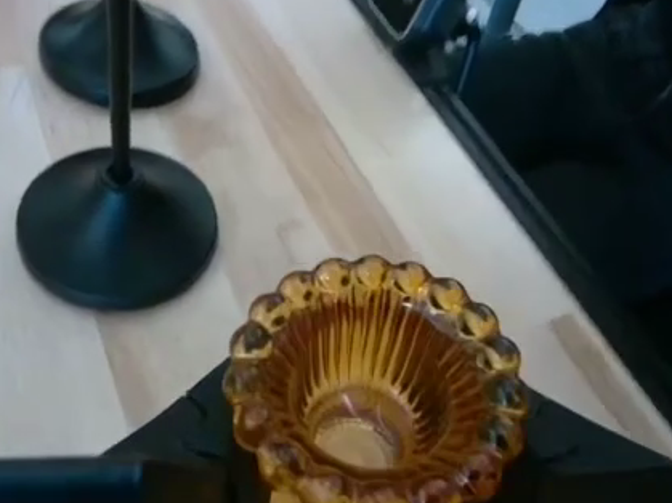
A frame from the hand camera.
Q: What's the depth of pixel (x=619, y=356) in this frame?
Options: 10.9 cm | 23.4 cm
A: 23.4 cm
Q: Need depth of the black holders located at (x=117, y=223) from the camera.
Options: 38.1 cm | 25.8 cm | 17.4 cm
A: 17.4 cm
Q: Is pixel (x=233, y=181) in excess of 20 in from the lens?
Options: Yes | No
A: No
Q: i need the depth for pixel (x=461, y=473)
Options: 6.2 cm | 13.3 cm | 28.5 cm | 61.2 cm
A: 6.2 cm
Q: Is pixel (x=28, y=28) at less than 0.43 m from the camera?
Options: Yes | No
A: Yes
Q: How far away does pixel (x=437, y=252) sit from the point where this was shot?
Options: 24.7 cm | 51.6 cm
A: 24.7 cm
